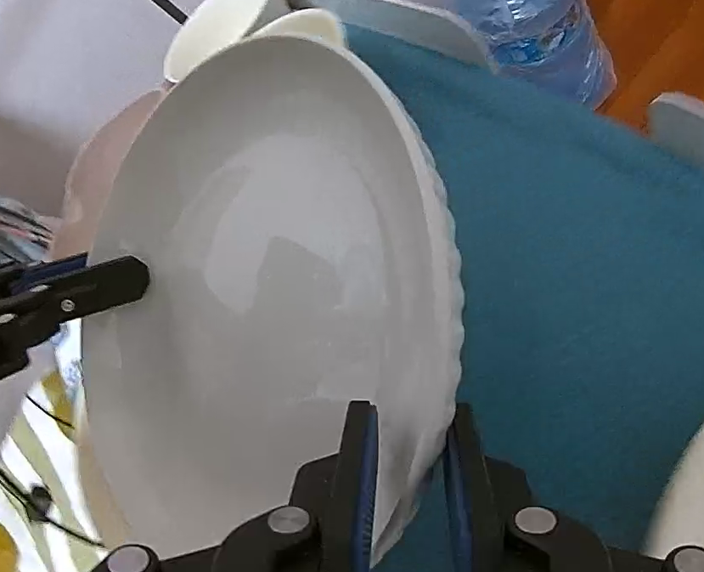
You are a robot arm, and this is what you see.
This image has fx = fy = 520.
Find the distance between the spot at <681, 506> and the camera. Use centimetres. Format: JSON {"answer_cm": 14.3}
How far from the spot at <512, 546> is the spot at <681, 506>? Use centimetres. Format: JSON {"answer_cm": 12.2}
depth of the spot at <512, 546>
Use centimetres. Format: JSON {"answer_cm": 6.9}
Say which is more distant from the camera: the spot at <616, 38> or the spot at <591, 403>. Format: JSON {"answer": "spot at <616, 38>"}
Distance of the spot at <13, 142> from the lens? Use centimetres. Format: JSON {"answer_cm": 77.3}
